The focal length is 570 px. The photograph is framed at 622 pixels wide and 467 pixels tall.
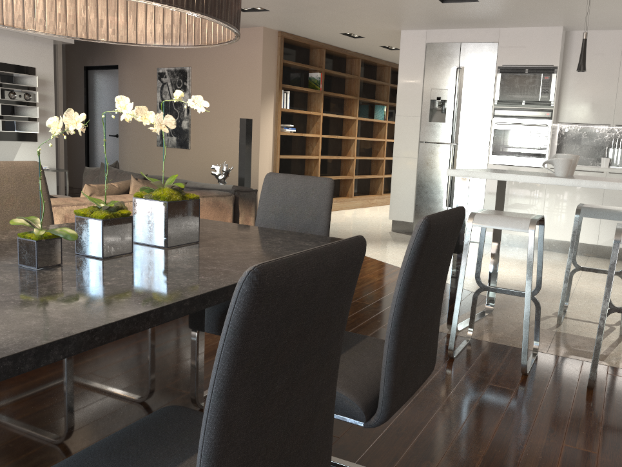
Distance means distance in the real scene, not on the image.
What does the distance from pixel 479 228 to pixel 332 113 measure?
3469 millimetres

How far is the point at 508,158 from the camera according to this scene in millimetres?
6377

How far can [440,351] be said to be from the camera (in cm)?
312

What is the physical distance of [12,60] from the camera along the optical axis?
7099 mm

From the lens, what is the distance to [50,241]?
61.4 inches

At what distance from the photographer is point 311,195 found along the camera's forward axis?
100 inches

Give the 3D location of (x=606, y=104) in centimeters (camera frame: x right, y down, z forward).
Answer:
(329, -144, 600)

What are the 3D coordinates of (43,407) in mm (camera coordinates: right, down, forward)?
(-705, 460, 1592)

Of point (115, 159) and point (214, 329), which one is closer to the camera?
point (214, 329)

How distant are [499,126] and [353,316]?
374cm

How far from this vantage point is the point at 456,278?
338 cm

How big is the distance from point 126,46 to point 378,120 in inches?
164

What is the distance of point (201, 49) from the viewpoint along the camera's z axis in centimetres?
811

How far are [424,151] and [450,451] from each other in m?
5.20

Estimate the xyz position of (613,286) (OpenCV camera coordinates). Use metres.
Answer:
(2.67, 0.47, 4.77)

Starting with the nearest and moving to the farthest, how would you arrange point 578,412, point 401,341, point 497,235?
point 401,341 → point 578,412 → point 497,235

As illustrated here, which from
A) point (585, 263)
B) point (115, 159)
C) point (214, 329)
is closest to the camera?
point (214, 329)

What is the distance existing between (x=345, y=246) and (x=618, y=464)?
5.67ft

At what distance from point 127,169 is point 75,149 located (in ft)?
5.20

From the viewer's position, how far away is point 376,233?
705cm

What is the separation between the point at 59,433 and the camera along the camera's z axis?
64.8 inches

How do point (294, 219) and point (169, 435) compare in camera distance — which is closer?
point (169, 435)

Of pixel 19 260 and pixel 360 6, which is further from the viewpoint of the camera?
pixel 360 6
